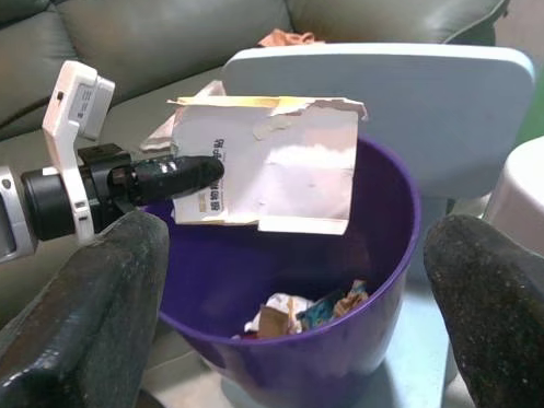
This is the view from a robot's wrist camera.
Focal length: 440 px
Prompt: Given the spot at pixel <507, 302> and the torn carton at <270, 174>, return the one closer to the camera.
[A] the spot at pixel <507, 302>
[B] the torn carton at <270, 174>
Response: [A] the spot at pixel <507, 302>

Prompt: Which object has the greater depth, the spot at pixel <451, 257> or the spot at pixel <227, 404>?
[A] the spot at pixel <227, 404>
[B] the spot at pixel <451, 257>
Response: [A] the spot at pixel <227, 404>

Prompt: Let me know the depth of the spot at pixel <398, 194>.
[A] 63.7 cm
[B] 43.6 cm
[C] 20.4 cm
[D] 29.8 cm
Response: [B] 43.6 cm

